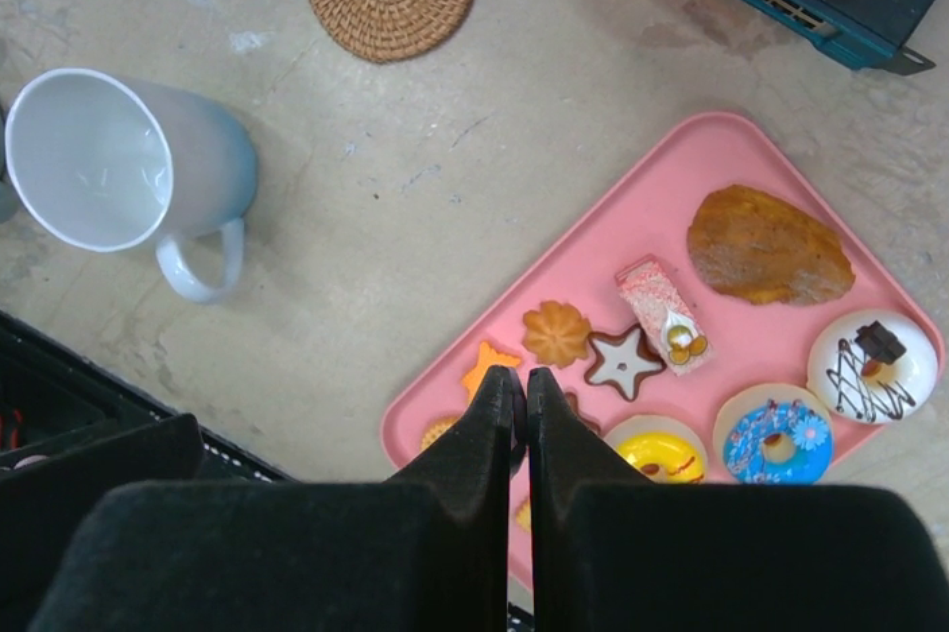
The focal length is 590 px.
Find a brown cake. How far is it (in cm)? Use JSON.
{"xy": [767, 258], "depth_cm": 32.2}
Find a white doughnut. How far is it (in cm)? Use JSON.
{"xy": [879, 399], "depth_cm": 32.8}
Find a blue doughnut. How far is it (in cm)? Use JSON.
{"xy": [787, 419], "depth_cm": 33.3}
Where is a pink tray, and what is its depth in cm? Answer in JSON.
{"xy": [716, 152], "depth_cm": 33.4}
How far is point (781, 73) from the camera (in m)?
0.32
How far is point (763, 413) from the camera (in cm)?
33.6
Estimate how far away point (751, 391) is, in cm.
35.3
